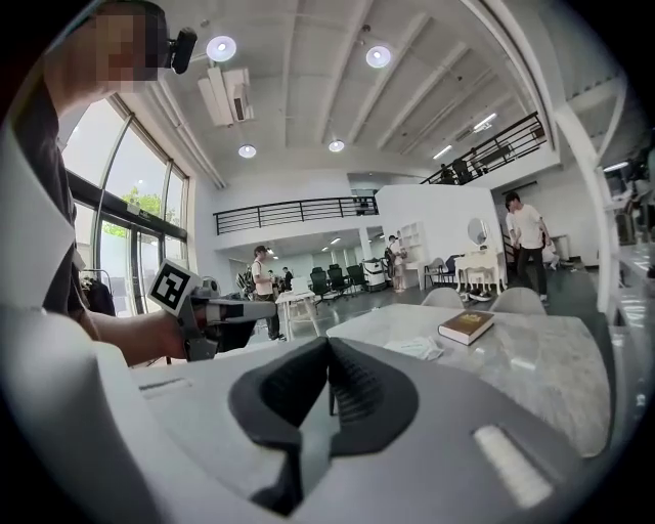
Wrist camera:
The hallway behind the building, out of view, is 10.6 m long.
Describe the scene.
A fisheye view shows a bright, high-ceilinged indoor space with white walls, large windows on the left and an upper level with black railings. A marble-look table with a book and a crumpled white item is in front, with black gripper jaws in the foreground. Several people are around the room, and one close by on the left holds a device with a black-and-white square marker.
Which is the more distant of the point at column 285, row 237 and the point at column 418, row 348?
the point at column 285, row 237
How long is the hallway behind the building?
10.6 m long
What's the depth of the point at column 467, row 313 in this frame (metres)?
roughly 0.57 metres
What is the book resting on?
The book is on the marble-look table.
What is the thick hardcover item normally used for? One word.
Reading
